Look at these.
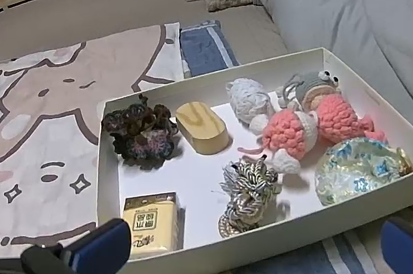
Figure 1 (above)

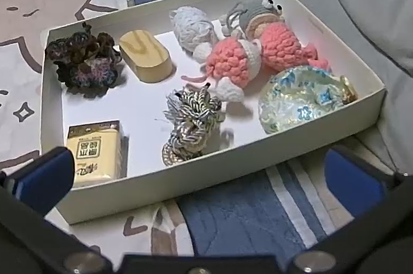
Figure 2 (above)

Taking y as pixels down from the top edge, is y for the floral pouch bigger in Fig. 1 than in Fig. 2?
yes

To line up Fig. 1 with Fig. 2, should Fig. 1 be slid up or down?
up

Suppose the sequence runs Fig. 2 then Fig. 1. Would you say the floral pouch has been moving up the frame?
no

